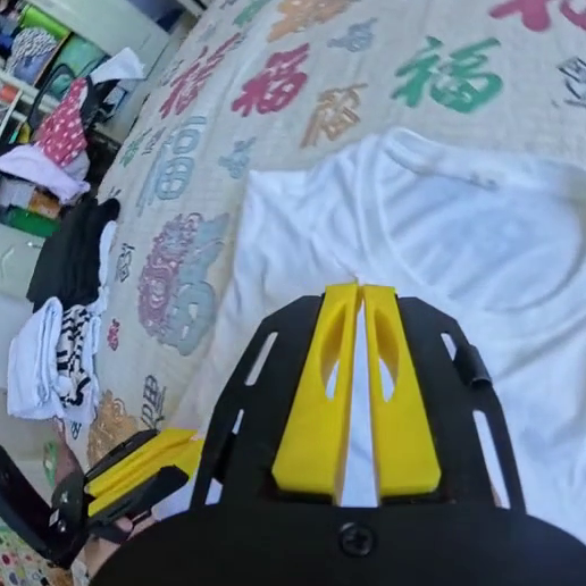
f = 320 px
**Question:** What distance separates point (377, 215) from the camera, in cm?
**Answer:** 21.8 centimetres.

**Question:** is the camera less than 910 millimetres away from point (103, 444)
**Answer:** Yes.

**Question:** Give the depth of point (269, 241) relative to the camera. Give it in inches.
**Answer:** 11.0 inches.

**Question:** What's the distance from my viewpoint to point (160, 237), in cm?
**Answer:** 40.2 centimetres.

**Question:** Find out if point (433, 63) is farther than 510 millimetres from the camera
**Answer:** No.

